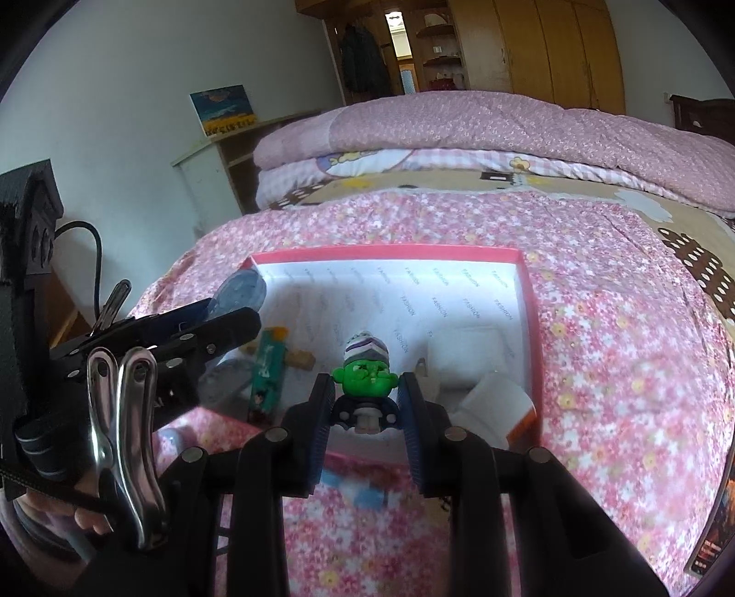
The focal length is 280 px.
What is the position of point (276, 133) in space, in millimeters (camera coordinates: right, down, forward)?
(-291, -556, 739)

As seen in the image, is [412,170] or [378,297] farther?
[412,170]

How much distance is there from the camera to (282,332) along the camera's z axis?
0.710ft

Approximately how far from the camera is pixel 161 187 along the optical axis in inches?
43.90

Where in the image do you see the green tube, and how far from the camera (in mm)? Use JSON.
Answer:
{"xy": [269, 368], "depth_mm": 202}

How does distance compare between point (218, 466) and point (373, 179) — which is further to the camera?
point (373, 179)

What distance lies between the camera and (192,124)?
1.176m

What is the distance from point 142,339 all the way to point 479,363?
0.210 m

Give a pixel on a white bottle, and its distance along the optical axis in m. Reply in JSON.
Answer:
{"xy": [499, 409], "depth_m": 0.127}

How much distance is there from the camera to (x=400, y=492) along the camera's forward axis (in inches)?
5.65

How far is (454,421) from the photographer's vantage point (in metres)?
0.133

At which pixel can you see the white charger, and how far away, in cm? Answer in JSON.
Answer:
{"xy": [464, 354], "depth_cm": 17.1}

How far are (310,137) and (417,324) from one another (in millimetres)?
686

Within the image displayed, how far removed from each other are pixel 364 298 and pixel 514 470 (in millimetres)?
203

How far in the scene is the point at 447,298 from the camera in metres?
0.232

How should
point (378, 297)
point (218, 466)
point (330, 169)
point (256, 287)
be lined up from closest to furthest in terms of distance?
point (218, 466) → point (256, 287) → point (378, 297) → point (330, 169)

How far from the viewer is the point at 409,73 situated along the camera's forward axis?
2209 millimetres

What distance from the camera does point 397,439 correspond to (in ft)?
0.549

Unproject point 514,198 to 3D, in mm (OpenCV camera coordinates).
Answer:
(239, -181, 393)

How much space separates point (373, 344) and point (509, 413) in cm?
7.9
